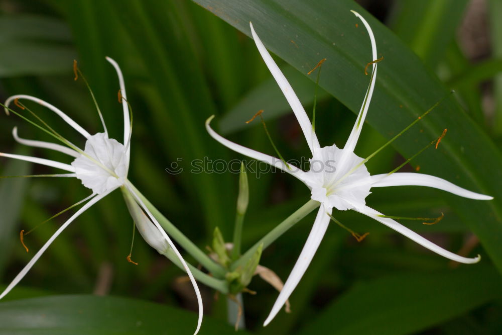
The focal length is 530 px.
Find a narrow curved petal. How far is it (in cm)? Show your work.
Pixel: (176, 252)
Edges: (128, 185), (201, 324)
Size in pixels = √((201 − 128)² + (324 − 185)²) = 157 px
True size ≈ 7.7 cm
Depth = focal length × true size / size in pixels = 530 × 7.7 / 157 = 26.0 cm
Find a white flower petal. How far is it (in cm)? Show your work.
Pixel: (368, 92)
Edges: (353, 150), (367, 22)
Size in pixels = √((367 − 353)² + (150 − 22)²) = 129 px
True size ≈ 6.8 cm
Depth = focal length × true size / size in pixels = 530 × 6.8 / 129 = 27.9 cm
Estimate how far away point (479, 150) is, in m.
0.357
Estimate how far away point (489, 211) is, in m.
0.360
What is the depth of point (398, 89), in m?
0.336
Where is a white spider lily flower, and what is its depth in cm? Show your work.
Pixel: (339, 176)
Edges: (251, 25), (462, 262)
Size in pixels = √((462 − 251)² + (262 − 25)²) = 317 px
True size ≈ 16.6 cm
Depth = focal length × true size / size in pixels = 530 × 16.6 / 317 = 27.8 cm
